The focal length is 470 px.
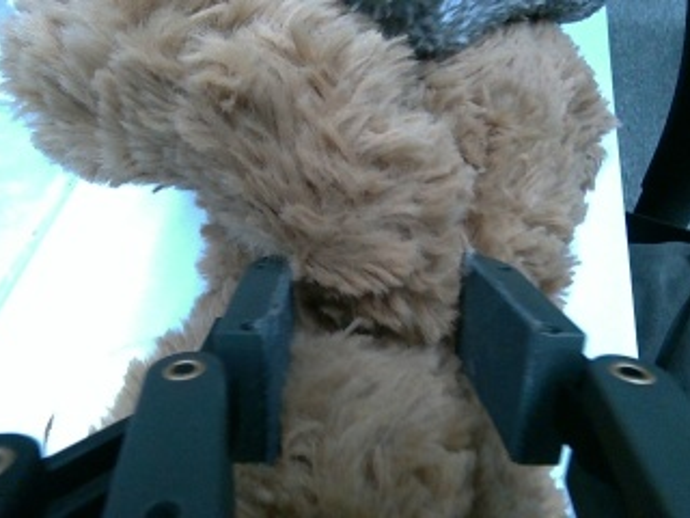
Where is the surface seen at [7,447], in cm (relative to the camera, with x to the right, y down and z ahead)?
(-4.1, 2.3, 5.5)

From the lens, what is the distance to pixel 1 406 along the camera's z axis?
20.8cm

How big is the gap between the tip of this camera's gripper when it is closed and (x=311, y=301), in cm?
1.8

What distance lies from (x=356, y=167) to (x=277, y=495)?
0.210 feet

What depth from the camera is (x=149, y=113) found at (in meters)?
0.110

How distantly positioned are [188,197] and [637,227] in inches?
15.16

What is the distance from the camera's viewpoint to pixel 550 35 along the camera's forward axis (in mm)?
155

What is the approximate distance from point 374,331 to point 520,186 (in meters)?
0.064

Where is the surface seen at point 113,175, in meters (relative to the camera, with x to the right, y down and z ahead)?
(-0.067, -0.024, 0.134)

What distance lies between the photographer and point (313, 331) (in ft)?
0.338

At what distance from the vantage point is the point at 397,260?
96 millimetres

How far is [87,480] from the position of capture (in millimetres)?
62

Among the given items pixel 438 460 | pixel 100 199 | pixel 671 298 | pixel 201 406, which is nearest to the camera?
pixel 201 406

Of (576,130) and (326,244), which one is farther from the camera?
(576,130)

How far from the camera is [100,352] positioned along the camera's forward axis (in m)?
0.216

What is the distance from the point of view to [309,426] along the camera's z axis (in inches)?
3.45

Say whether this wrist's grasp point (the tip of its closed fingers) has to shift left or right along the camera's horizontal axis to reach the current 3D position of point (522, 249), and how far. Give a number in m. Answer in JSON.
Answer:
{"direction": "right", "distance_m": 0.040}

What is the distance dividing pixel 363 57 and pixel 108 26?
6.4cm

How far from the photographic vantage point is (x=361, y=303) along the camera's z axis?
3.93 inches

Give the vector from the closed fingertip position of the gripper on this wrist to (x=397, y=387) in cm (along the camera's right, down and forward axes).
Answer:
(0.3, 1.8, -2.1)

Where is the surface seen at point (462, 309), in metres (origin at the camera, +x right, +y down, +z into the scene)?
(0.026, 0.011, 0.102)

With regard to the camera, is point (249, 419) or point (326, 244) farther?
point (326, 244)

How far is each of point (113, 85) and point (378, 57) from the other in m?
0.063

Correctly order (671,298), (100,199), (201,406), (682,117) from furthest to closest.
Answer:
(682,117), (671,298), (100,199), (201,406)

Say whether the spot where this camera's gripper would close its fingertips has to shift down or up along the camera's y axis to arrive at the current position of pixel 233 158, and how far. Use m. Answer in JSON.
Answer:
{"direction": "up", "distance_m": 0.029}

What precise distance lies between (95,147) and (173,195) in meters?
0.123

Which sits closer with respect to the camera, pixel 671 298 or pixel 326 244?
pixel 326 244
